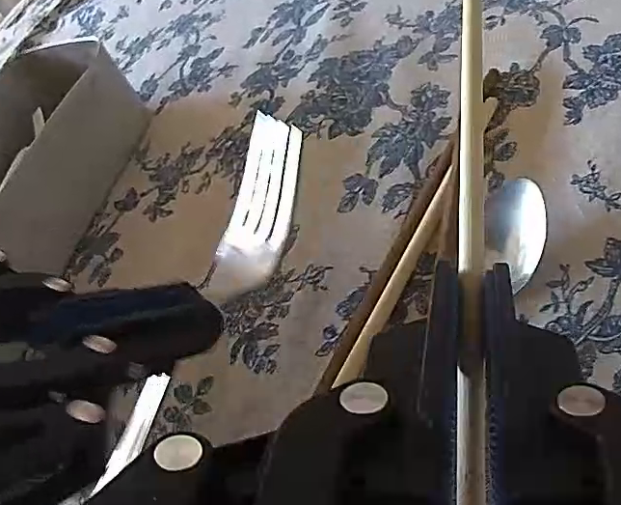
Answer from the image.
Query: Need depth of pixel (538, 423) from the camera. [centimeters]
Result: 7.8
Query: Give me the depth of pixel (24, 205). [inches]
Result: 10.3
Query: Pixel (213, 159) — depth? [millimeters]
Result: 283
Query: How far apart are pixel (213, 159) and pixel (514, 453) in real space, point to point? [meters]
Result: 0.232
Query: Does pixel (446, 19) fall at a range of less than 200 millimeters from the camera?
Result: nope
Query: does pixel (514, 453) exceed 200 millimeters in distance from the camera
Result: nope
